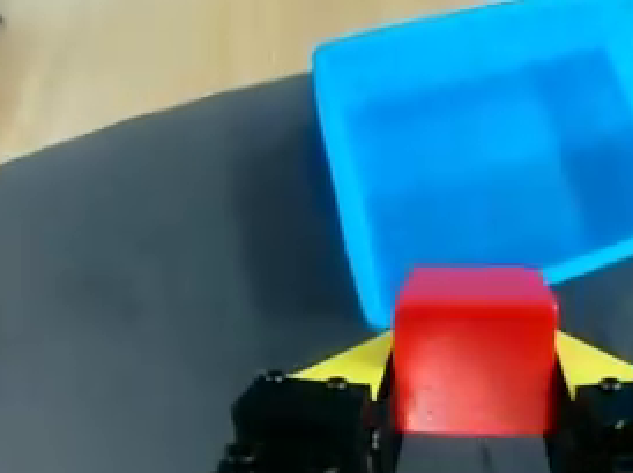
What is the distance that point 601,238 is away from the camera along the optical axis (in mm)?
279

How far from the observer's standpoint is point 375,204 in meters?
0.318

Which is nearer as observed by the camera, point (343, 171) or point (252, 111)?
point (343, 171)

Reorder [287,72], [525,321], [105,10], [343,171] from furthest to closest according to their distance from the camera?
1. [105,10]
2. [287,72]
3. [343,171]
4. [525,321]

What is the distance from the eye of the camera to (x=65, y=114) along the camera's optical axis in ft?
4.516

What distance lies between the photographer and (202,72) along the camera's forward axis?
1.274m

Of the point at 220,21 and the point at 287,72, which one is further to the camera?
the point at 220,21

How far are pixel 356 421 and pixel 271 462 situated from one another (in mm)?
18

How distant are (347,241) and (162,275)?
168mm

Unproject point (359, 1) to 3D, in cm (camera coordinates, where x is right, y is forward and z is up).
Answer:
(9.0, 120.2, 62.8)

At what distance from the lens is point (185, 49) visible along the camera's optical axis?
1306mm

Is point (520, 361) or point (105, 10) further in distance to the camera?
point (105, 10)

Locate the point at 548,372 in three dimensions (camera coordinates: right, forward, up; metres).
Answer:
(0.046, 0.090, -0.030)

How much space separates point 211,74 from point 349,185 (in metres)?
1.129

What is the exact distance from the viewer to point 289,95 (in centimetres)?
35.8

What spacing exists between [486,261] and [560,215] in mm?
59

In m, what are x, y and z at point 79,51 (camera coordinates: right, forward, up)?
(-0.840, 1.421, 0.548)

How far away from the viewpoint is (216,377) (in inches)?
12.84

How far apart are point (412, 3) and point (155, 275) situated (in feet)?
3.591

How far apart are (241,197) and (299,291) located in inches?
3.14

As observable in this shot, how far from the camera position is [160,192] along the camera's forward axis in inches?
14.42

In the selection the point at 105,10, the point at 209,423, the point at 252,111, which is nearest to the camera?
the point at 209,423

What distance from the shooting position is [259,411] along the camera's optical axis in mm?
91
